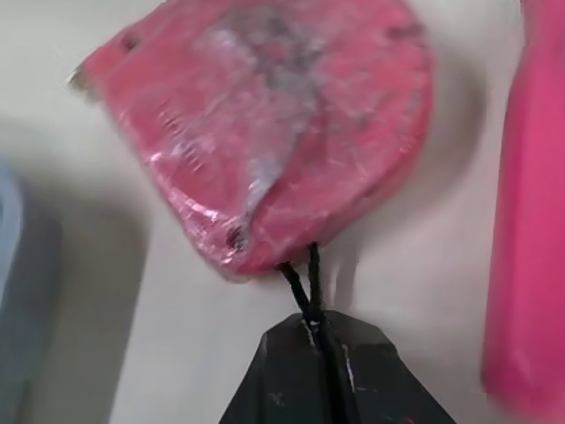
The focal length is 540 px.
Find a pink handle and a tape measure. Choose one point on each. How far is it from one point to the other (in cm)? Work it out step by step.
Pink handle: at (561, 191), depth: about 8.3 cm
Tape measure: at (271, 109), depth: about 9.3 cm
Difference in the image plane: about 4.8 cm
Depth difference = 9.3 - 8.3 = 1.0 cm
Distance = sqrt(difference in the image plane^2 + depth difference^2) = sqrt(4.8^2 + 1.0^2) = 4.9 cm
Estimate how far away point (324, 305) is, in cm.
10.1
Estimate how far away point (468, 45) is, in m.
0.104
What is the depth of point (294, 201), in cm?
9.0
